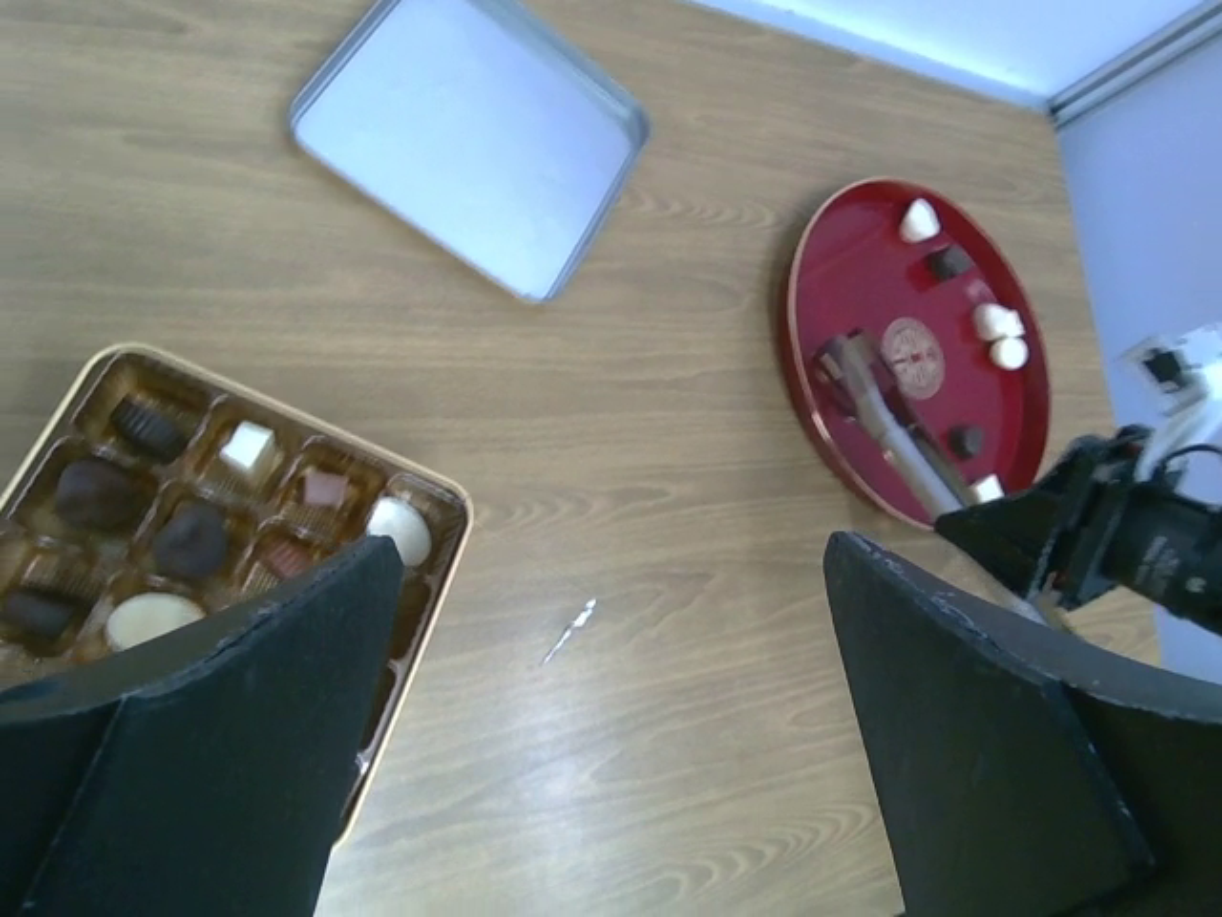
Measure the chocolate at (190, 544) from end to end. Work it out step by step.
Actual span ~ 3.5 cm
Opposite edges: (190, 503), (190, 579)
Span in the image = 579 - 503 = 76 px
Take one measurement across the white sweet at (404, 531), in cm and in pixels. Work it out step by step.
Actual span ~ 3.7 cm
Opposite edges: (374, 506), (430, 553)
Span in the image = sqrt((430 - 374)**2 + (553 - 506)**2) = 73 px
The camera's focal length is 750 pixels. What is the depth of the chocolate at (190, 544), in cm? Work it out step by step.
Depth = focal length * actual span / span in the image = 750 * 3.5 / 76 = 34.5 cm
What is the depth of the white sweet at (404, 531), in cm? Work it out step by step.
Depth = focal length * actual span / span in the image = 750 * 3.7 / 73 = 38.0 cm
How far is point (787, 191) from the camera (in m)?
0.604
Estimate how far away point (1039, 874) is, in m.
0.077
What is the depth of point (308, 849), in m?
0.106
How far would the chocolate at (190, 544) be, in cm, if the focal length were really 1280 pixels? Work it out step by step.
Depth = focal length * actual span / span in the image = 1280 * 3.5 / 76 = 58.9 cm
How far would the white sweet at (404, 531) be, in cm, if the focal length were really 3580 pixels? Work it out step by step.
Depth = focal length * actual span / span in the image = 3580 * 3.7 / 73 = 181.5 cm
